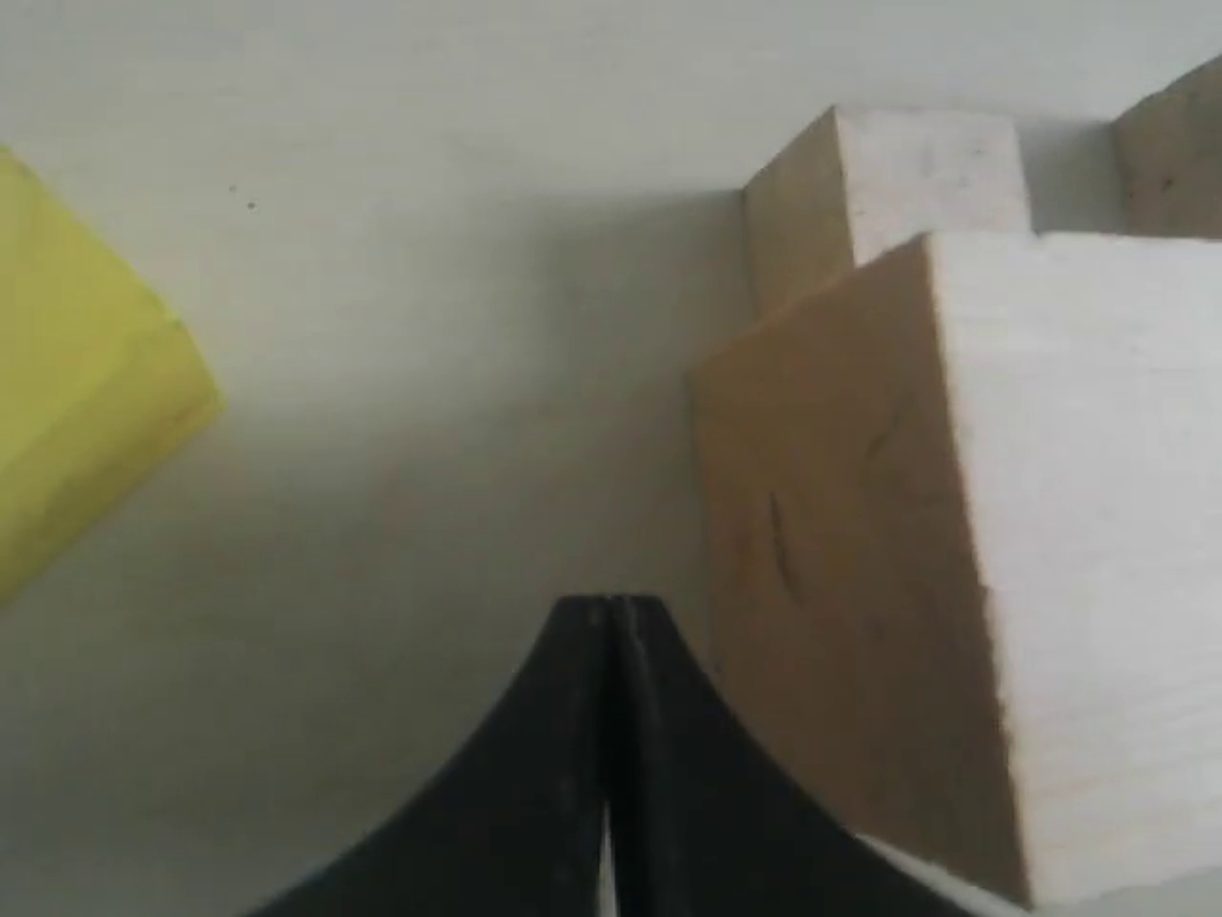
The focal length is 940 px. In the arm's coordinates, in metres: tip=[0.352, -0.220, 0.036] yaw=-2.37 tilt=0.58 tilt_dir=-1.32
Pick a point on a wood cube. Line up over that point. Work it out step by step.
Wood cube: at (961, 453)
Spot straight below the gripper: (519, 627)
Error right in the picture ≈ 0.037 m
Error up in the picture ≈ 0.027 m
Picture right, in the arm's axes = (cos(yaw), sin(yaw)) = (cos(-2.37), sin(-2.37)) = (-0.717, -0.697)
Picture up, in the arm's axes = (-sin(yaw), cos(yaw)) = (0.697, -0.717)
Move = error right × picture right + error up × picture up = 0.037 × (-0.717, -0.697) + 0.027 × (0.697, -0.717) = (-0.008, -0.045) m
New position = tip + move = (0.352, -0.220) + (-0.008, -0.045) = (0.344, -0.265) m
Distance to move = √((-0.008)² + (-0.045)²) = 0.046 m
Lined up to begin with (within 0.02 m)? 0.046 ≥ 0.02, so no
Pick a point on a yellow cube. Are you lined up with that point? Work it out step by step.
Yellow cube: at (107, 386)
Spot straight below the gripper: (519, 627)
Error right in the picture ≈ -0.061 m
Error up in the picture ≈ 0.033 m
Picture right, in the arm's axes = (cos(yaw), sin(yaw)) = (cos(-2.37), sin(-2.37)) = (-0.717, -0.697)
Picture up, in the arm's axes = (-sin(yaw), cos(yaw)) = (0.697, -0.717)
Move = error right × picture right + error up × picture up = -0.061 × (-0.717, -0.697) + 0.033 × (0.697, -0.717) = (0.067, 0.019) m
New position = tip + move = (0.352, -0.220) + (0.067, 0.019) = (0.419, -0.201) m
Distance to move = √(0.067² + 0.019²) = 0.070 m
Lined up (within 0.02 m)? 0.070 ≥ 0.02, so no
